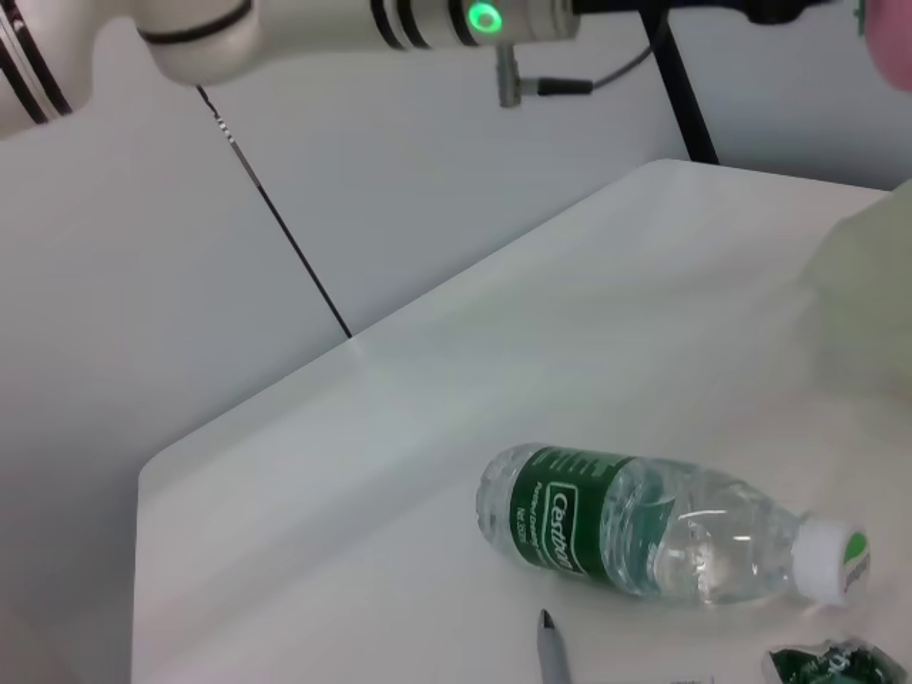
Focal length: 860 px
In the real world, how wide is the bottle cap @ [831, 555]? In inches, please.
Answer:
Approximately 1.2 in.
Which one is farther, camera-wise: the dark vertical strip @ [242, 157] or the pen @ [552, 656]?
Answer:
The farther one is the dark vertical strip.
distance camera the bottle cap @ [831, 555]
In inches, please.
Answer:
Somewhere near 12.5 in.
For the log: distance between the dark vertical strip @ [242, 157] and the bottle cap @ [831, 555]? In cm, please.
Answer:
Somewhere around 60.3 cm.
